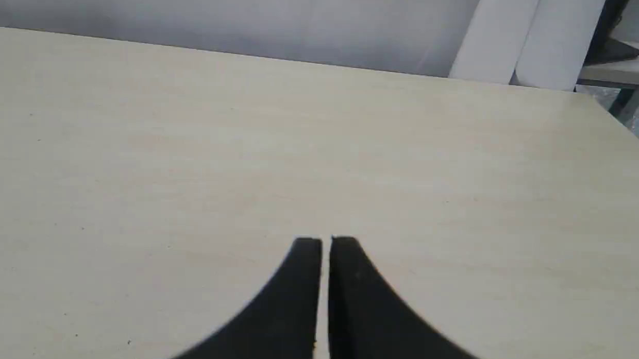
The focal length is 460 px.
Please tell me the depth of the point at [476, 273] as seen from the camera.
~37.3 cm
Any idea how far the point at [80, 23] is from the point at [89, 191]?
~39.1 cm
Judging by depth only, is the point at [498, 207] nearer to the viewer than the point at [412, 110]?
yes
